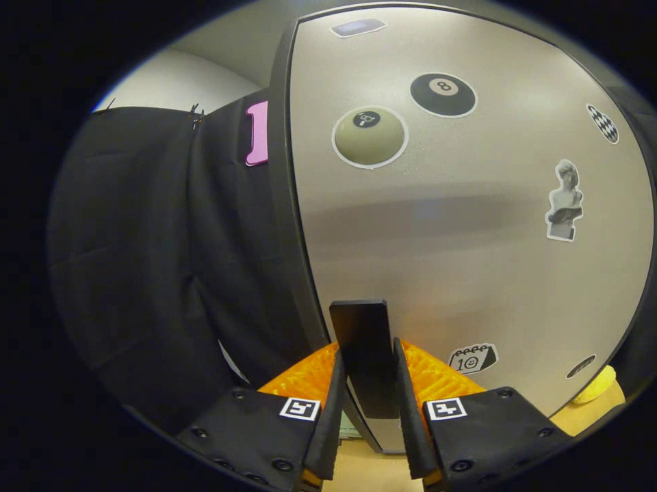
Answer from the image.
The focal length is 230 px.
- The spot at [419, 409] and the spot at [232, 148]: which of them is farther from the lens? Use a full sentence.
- Between the spot at [419, 409] and the spot at [232, 148], the object deeper in the scene is the spot at [232, 148].
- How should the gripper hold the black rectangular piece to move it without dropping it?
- Close the two fingers evenly on its opposite sides and keep a steady grip while moving.
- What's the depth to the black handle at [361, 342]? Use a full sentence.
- The camera sees the black handle at [361, 342] at a depth of 10.6 cm.
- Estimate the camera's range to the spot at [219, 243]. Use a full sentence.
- From the look of it, the spot at [219, 243] is 67.0 cm from the camera.
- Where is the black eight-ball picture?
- It is on the large silver-grey panel, next to the pale ball sticker.
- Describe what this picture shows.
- A gripper with orange finger pads is around a black rectangular piece in front of a large silver-grey panel decorated with stickers, with dark fabric hanging to the left.
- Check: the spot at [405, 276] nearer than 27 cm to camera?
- yes
